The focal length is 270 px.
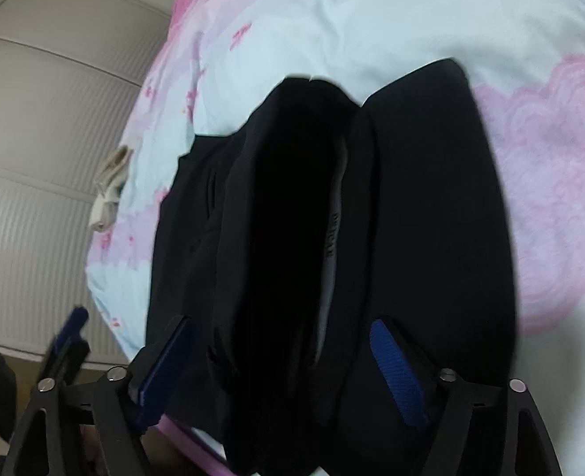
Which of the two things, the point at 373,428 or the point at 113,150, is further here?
the point at 113,150

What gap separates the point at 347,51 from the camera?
0.589 feet

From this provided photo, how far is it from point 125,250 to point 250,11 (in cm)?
53.8

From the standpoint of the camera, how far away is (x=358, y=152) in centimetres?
15.1

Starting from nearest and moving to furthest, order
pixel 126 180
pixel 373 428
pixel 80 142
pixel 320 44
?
1. pixel 373 428
2. pixel 320 44
3. pixel 126 180
4. pixel 80 142

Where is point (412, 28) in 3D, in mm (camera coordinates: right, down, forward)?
(87, -148, 136)

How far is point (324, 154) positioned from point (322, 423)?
15.2 cm

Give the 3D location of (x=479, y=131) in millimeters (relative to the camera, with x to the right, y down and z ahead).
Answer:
(96, -54, 107)

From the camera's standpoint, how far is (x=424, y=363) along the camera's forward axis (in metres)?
0.076

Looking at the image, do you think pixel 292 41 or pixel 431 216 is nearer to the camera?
pixel 431 216

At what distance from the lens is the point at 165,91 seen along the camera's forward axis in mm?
551

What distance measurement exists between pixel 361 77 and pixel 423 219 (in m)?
0.119

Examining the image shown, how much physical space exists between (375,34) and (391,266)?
0.174 meters

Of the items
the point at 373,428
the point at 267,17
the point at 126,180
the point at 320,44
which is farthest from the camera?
the point at 126,180

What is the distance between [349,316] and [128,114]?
196.4 cm

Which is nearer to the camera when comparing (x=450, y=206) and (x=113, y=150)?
(x=450, y=206)

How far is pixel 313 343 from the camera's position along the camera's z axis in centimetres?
14.1

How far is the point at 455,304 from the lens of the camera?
102 millimetres

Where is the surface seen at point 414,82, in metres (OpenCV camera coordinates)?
(0.076, -0.095, 0.135)

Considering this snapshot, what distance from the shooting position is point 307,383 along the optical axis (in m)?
0.134

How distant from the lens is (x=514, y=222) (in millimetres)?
92

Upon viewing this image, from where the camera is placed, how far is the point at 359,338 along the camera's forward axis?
13.1 centimetres
